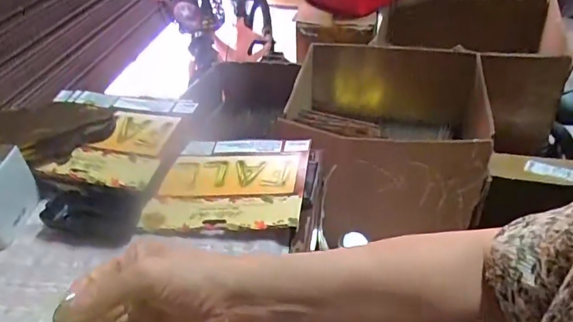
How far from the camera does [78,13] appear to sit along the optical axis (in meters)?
1.507

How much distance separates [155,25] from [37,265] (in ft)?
3.848

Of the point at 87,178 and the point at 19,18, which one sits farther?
the point at 19,18

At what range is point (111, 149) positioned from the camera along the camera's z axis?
22.87 inches

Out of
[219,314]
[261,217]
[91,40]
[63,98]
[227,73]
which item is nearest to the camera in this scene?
[219,314]

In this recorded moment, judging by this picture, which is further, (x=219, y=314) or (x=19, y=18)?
(x=19, y=18)

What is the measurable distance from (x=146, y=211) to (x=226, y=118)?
41.17 inches

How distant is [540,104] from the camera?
4.011 feet

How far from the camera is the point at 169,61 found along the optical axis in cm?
165.6

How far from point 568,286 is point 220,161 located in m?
0.411

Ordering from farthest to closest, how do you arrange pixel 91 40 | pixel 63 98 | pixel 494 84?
1. pixel 91 40
2. pixel 494 84
3. pixel 63 98

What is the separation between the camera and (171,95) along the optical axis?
1841mm

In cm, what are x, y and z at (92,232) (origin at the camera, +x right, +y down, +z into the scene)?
(-22.4, 8.2, 52.7)

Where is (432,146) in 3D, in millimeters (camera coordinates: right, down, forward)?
(291, -28, 908)

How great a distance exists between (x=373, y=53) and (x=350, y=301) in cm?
110.6

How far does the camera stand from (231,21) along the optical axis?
1.875 meters

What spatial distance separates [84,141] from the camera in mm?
582

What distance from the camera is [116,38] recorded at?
159.9 centimetres

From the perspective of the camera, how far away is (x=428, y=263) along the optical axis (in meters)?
0.367

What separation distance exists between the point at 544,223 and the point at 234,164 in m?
0.358

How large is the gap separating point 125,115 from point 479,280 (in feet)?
1.591

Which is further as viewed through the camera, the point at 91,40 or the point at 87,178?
the point at 91,40

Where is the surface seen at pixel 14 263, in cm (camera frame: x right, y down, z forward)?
(-29.6, 11.1, 49.6)
